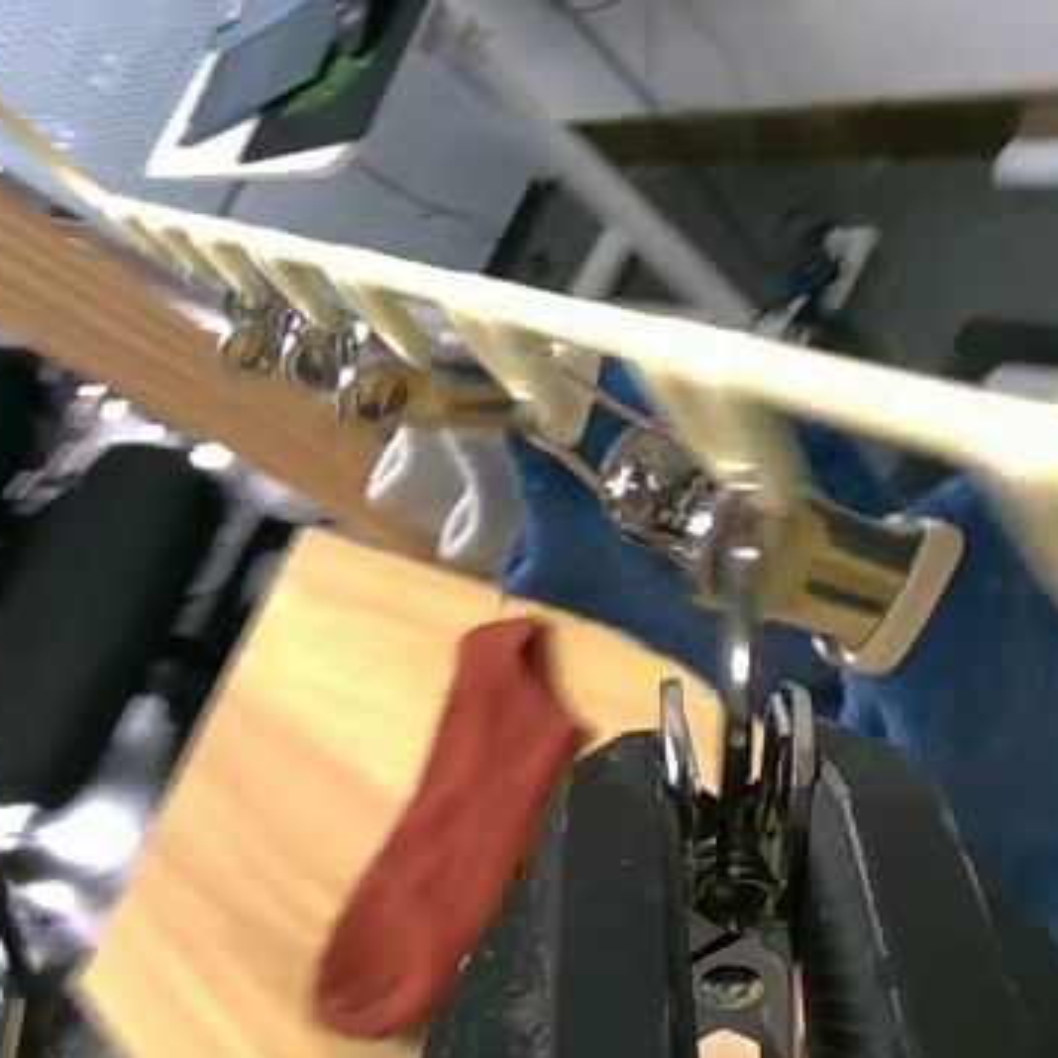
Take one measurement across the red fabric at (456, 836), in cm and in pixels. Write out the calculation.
True size ≈ 18.3 cm
Edges: (370, 1034), (545, 634)
Size in pixels = √((545 - 370)² + (1034 - 634)²) = 437 px
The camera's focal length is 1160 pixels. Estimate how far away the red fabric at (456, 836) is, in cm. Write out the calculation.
Depth = focal length · true size / size in pixels = 1160 · 18.3 / 437 = 48.6 cm
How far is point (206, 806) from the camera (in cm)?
65.0
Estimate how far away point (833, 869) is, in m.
0.080
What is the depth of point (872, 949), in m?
0.070
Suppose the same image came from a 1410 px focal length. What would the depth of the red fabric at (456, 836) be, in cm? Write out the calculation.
Depth = focal length · true size / size in pixels = 1410 · 18.3 / 437 = 59.0 cm
